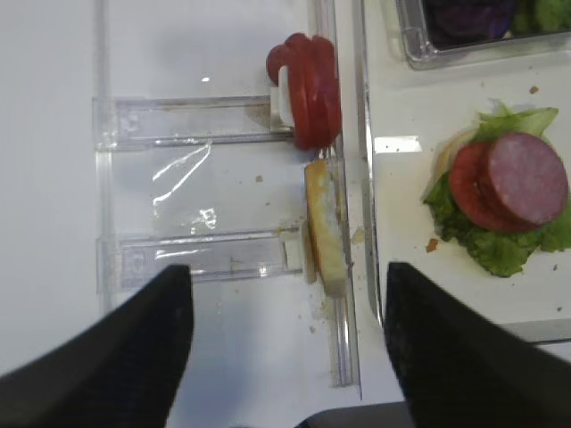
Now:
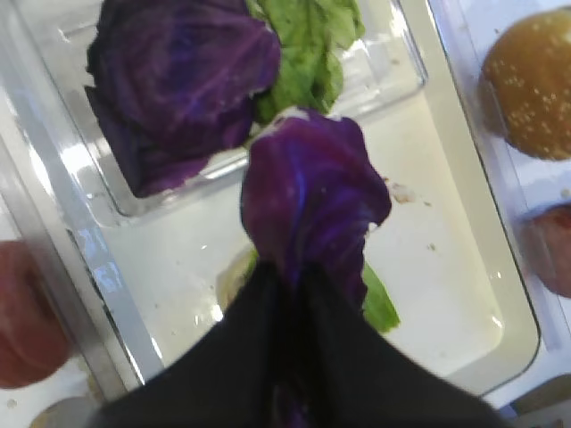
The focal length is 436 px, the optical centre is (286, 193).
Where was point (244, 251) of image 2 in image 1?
[466, 129]
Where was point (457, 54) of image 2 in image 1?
out of view
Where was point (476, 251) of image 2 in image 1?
out of view
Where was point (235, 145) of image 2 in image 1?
[494, 39]
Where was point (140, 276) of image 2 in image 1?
[383, 117]
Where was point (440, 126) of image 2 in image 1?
out of view
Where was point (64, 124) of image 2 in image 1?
out of view
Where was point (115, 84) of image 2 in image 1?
out of view
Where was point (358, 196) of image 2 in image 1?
out of view
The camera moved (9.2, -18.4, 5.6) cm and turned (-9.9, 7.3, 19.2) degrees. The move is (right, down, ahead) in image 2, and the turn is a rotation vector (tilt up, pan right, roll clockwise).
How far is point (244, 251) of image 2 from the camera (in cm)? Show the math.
In image 1: (466, 129)
Lens distortion: small
Corrected for the turn = (466, 129) rotated by (9.9, -7.3, -19.2) degrees = (369, 7)
Disparity in y = 7 − 251 = -244 px
Pixels from centre = 7 − 193 = -186 px
Depth = (focal length × move down − pixels from centre × move ahead) / disparity = (436 × (-18.4) − (-186) × 5.6) / (-244) = (-8022.4 − (-1041.6)) / (-244) = -6980.8 / (-244) = 28.6 cm
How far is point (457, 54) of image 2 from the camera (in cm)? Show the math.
In image 1: out of view, so can't triangulate
Depth by eye ≈ 30.6 cm
